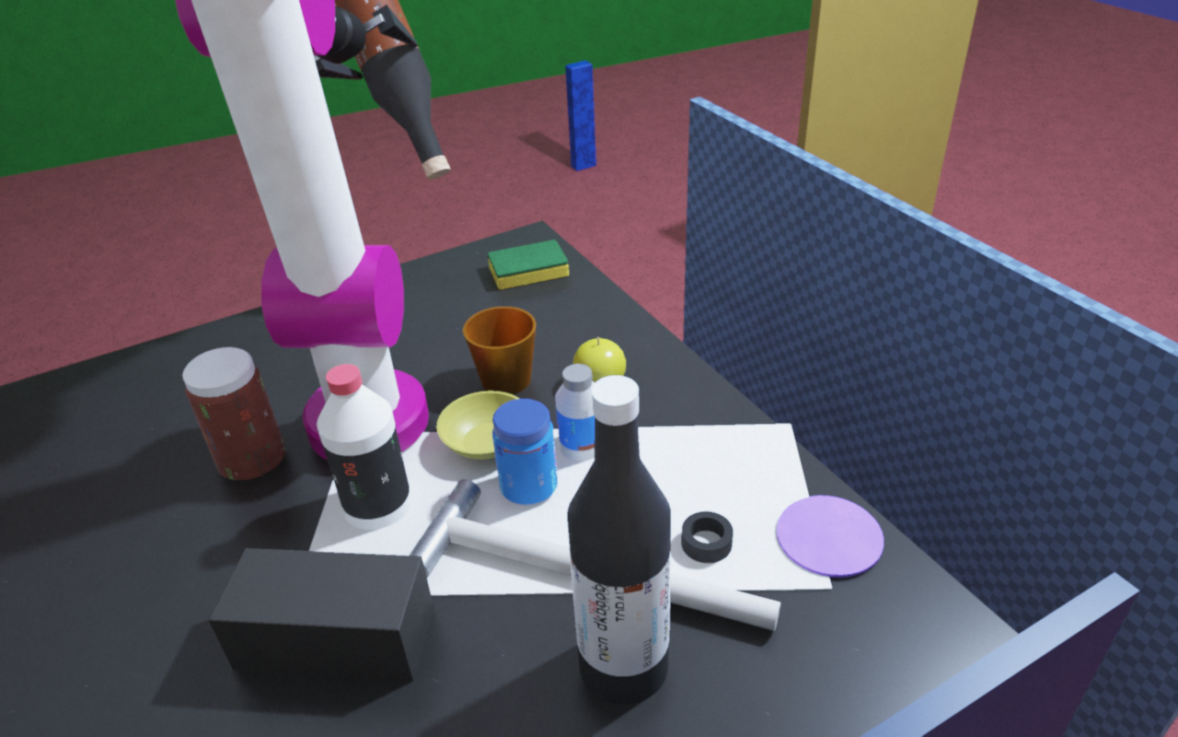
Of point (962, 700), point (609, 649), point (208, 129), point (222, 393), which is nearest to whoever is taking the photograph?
point (962, 700)

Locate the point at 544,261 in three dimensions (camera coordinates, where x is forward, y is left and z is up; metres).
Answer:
(1.239, 0.063, 0.150)

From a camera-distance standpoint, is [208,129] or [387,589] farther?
[208,129]

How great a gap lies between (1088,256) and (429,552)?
8.600 ft

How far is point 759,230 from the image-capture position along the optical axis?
1.377 metres

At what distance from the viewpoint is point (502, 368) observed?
1013mm

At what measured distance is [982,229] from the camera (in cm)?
290.8

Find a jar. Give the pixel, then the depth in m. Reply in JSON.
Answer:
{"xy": [234, 413], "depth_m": 0.892}

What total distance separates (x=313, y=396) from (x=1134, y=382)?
874 millimetres

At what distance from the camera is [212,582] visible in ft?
2.767

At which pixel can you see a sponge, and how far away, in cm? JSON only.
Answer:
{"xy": [527, 264], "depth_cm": 123.3}

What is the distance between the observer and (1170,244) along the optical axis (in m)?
2.786

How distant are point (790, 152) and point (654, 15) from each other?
129.91 inches

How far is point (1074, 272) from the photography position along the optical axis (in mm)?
2685

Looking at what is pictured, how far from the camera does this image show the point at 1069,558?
41.44 inches

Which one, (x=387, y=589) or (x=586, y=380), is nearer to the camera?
(x=387, y=589)

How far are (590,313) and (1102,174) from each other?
279.7 centimetres

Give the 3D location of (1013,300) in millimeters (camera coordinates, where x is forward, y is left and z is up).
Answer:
(998, -479, 76)

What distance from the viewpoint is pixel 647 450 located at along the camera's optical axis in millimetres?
958
